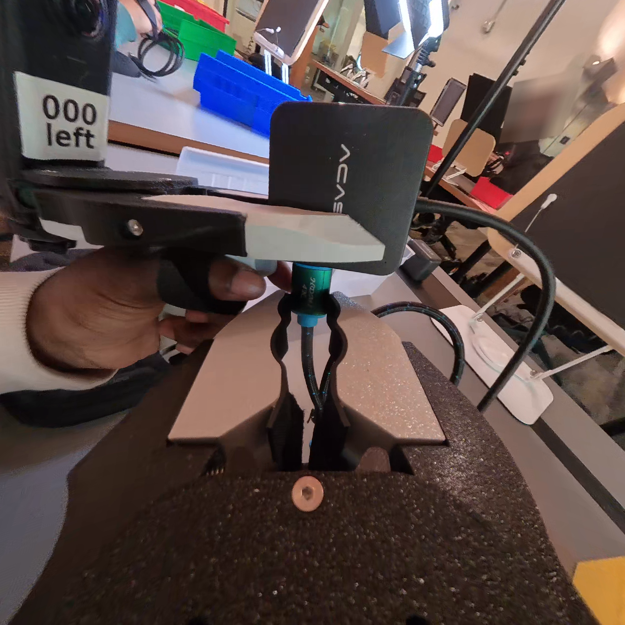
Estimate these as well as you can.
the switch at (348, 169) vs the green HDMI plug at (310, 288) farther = green HDMI plug
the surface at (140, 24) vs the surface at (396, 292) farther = surface at (140, 24)
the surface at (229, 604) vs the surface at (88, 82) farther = surface at (88, 82)
